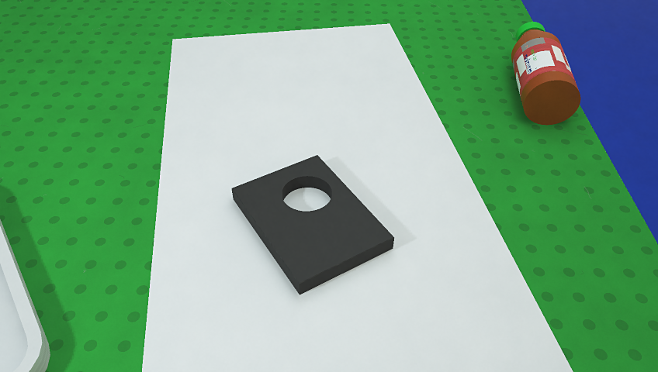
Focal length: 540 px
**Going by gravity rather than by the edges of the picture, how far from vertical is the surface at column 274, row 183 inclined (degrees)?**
90°.

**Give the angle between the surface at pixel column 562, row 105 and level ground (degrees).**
90°.

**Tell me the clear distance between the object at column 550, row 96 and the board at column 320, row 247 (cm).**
19.2 cm.

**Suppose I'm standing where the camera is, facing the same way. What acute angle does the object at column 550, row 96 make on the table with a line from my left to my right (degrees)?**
83°.

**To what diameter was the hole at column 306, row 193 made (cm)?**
3.9 cm.

